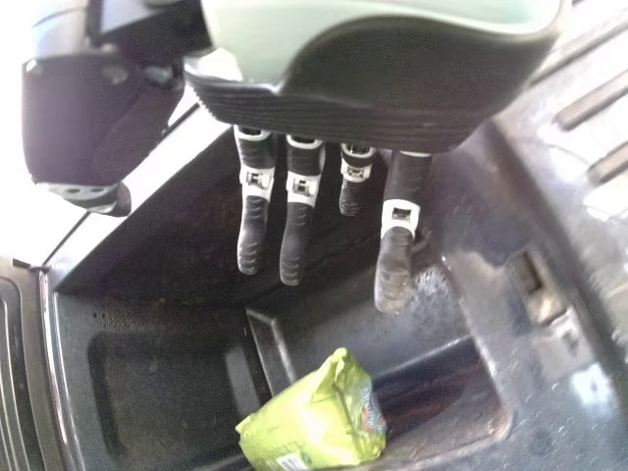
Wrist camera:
The range offset of the packet near 320,421 beyond the surface at 550,437 is 6.1 centimetres.
Of the surface at 104,277 and the surface at 179,394, the camera is farther from the surface at 179,394.
By my estimate, the surface at 595,302 is 8.0 centimetres from the camera.
Straight-line distance, the surface at 595,302 to the surface at 550,437: 4.8 centimetres.
The surface at 160,193 lies at roughly 22.2 centimetres from the camera.
The distance separating the surface at 287,334 and the packet near 320,421 is roughly 37.7 centimetres.
Of the surface at 287,334 and the surface at 224,421, the more distant from the viewpoint is the surface at 287,334.
